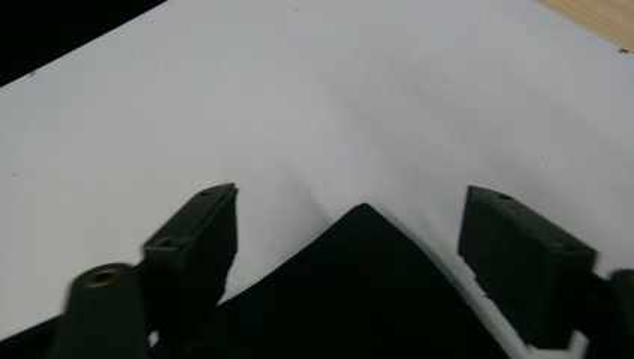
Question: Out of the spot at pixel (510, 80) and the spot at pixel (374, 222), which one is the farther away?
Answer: The spot at pixel (510, 80).

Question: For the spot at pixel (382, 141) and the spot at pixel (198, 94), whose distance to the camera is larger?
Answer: The spot at pixel (198, 94).

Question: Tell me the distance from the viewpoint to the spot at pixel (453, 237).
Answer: 12cm.

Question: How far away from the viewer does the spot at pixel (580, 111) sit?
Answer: 13cm.

